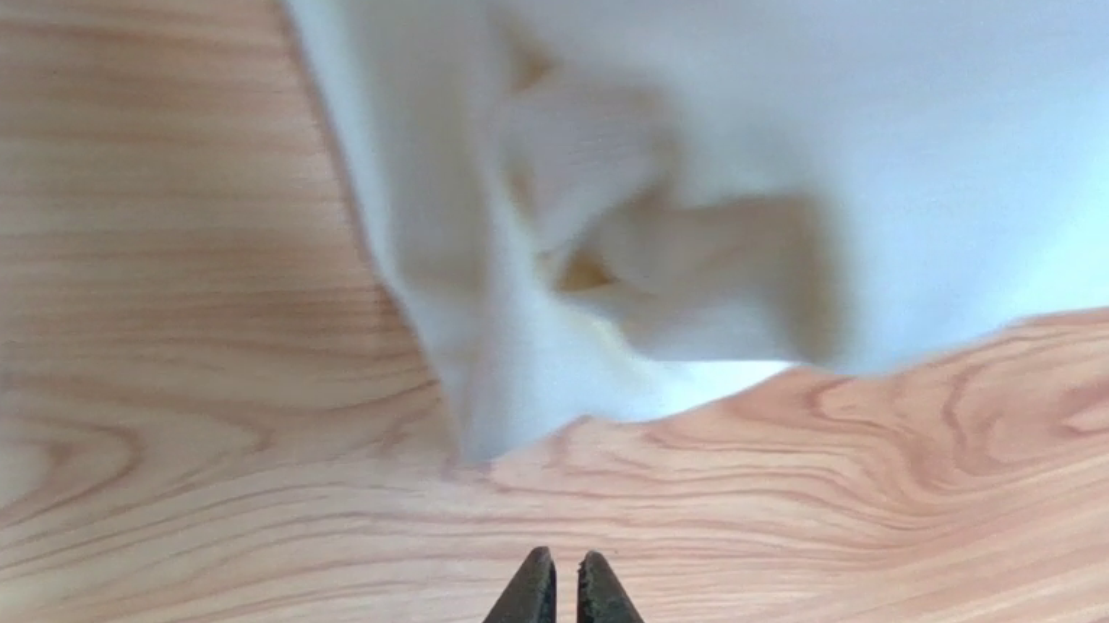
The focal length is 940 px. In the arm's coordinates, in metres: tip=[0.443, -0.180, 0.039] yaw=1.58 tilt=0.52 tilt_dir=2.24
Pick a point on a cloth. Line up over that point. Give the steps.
Cloth: at (746, 149)
Going straight down, the gripper lands at: (504, 484)
Error right in the image ≈ 0.026 m
Error up in the image ≈ 0.065 m
Image right, in the arm's axes = (cos(yaw), sin(yaw)) = (cos(1.58), sin(1.58)) = (-0.009, 1.000)
Image up, in the arm's axes = (-sin(yaw), cos(yaw)) = (-1.000, -0.009)
Move = error right · image right + error up · image up = 0.026 · (-0.009, 1.000) + 0.065 · (-1.000, -0.009) = (-0.065, 0.025) m
Target = tip + move = (0.443, -0.180) + (-0.065, 0.025) = (0.378, -0.155) m
Distance to move = √((-0.065)² + 0.025²) = 0.070 m
Lined up already (within 0.02 m)? 0.070 ≥ 0.02, so no
